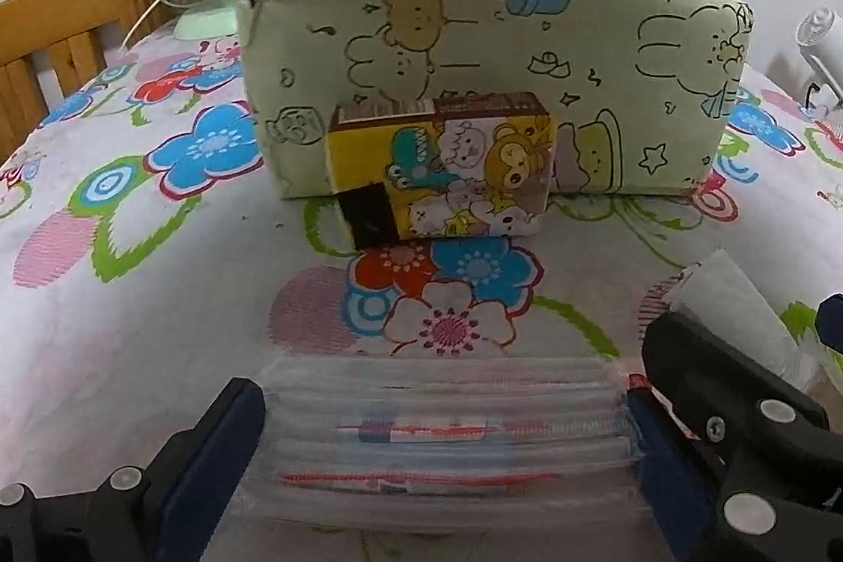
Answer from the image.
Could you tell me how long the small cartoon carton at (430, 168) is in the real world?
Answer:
Roughly 73 millimetres.
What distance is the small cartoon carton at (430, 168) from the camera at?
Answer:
Roughly 145 millimetres.
